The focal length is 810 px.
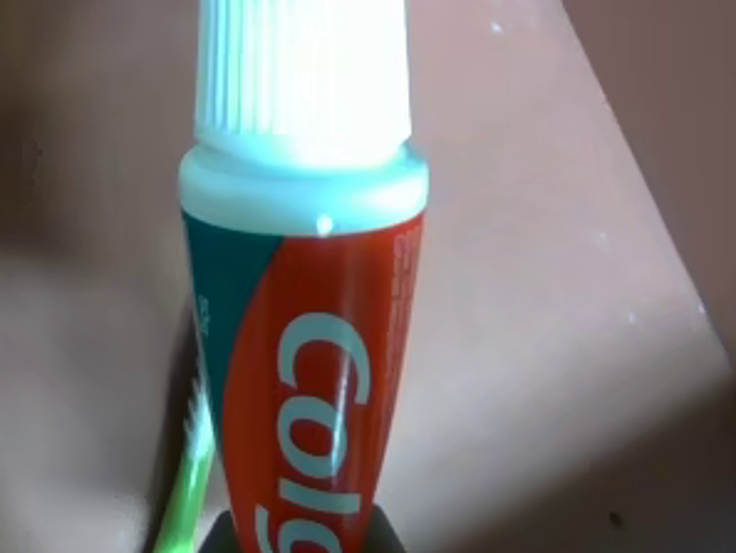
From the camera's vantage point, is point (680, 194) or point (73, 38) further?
point (680, 194)

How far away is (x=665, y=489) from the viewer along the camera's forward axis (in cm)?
22.2

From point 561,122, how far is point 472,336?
0.06 metres

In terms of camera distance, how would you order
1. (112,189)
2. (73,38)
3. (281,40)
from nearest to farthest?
(281,40) < (73,38) < (112,189)

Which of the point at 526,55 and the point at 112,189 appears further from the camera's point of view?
the point at 526,55

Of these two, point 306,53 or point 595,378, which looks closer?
point 306,53

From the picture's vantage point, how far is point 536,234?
211 mm

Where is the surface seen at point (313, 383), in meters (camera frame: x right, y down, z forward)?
(-0.004, 0.008, 0.063)

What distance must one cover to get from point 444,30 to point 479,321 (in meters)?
0.07

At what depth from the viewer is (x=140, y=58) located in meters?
0.18

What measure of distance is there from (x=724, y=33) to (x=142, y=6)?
0.12 m

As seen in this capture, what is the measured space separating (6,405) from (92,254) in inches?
1.57

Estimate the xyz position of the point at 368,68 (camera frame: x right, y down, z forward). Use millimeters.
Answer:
(0, -16, 63)

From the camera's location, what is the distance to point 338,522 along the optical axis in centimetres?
6.7

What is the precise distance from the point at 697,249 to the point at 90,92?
155mm

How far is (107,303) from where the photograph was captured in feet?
0.60

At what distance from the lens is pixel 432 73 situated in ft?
0.66

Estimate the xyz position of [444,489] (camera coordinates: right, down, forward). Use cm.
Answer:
(1.8, 5.3, 20.6)

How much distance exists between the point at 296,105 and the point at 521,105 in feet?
0.51

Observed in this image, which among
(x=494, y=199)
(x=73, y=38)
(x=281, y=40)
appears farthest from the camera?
(x=494, y=199)

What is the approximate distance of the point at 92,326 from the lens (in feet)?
0.59

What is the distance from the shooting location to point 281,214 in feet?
0.20

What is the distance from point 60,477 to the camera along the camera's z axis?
0.18 meters
